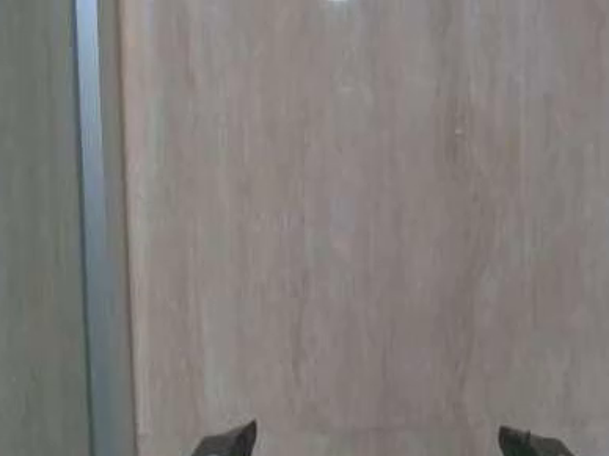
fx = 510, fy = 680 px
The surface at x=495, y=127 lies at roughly 55.4cm from the camera.
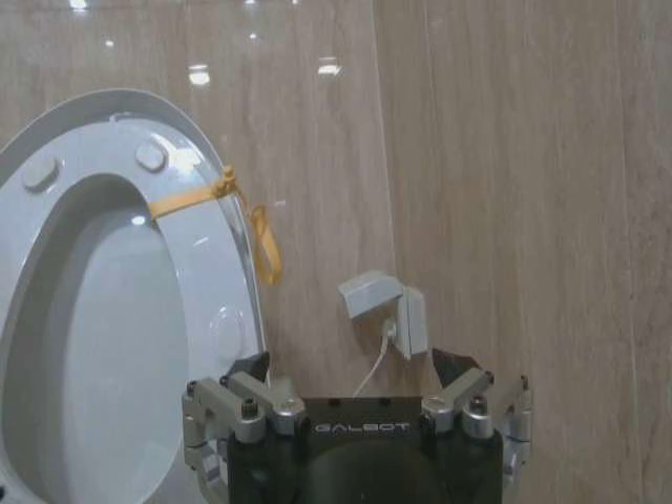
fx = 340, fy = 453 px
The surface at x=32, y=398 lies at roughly 38.4cm from the camera.
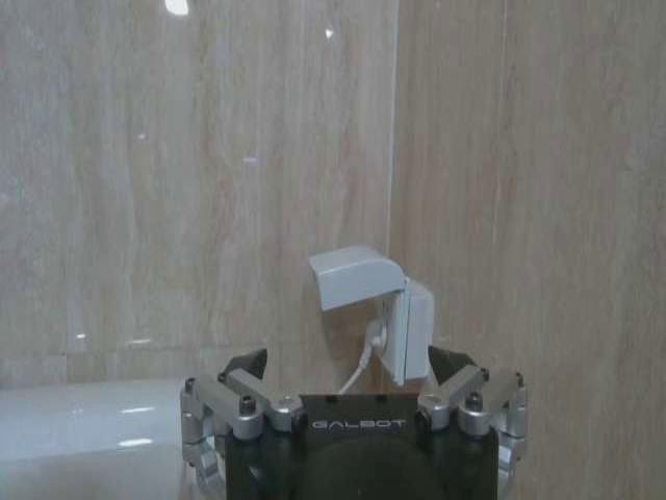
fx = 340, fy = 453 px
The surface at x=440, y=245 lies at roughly 42.8cm from the camera.
